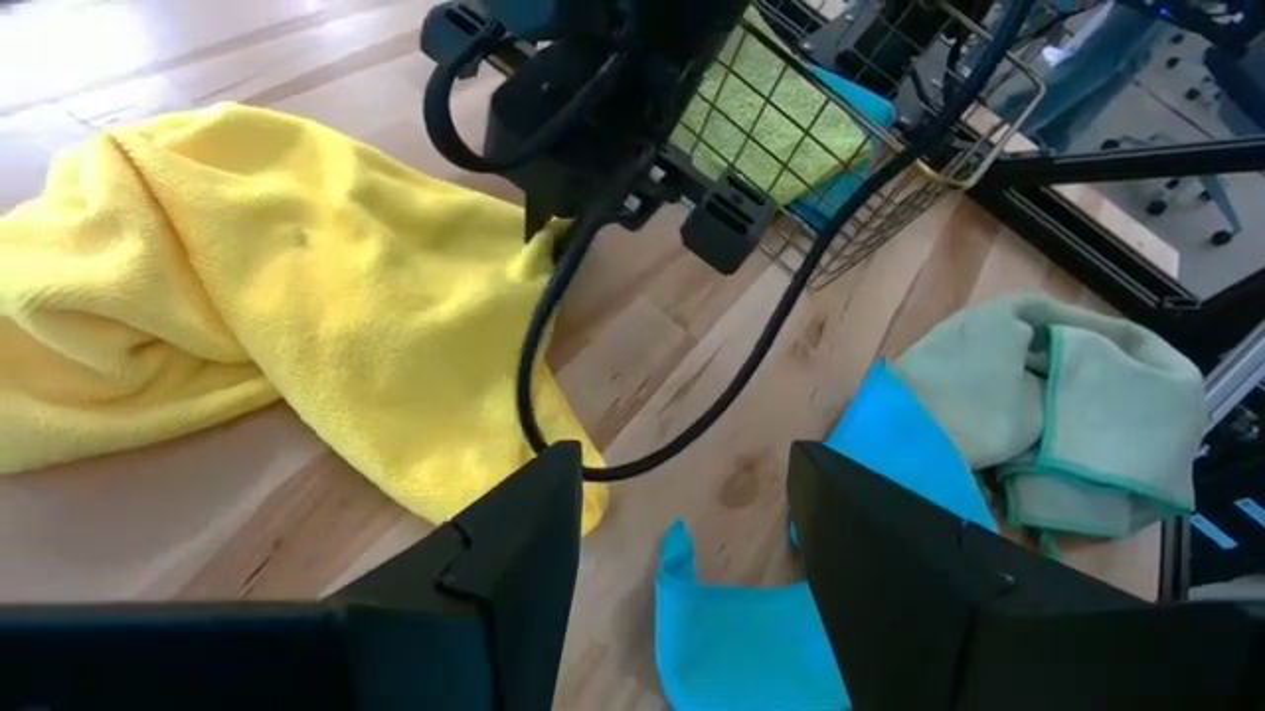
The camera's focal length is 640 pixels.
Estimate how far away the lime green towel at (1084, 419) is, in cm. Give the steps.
Real size ≈ 15.3 cm
Edges: (995, 300), (1158, 518)
Size in the image = √((1158 - 995)² + (518 - 300)²) = 272 px
Distance from the camera = focal length × real size / size in the image = 640 × 15.3 / 272 = 36.0 cm
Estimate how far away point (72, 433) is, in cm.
23.3
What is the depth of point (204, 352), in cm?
25.2
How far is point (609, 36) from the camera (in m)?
0.21
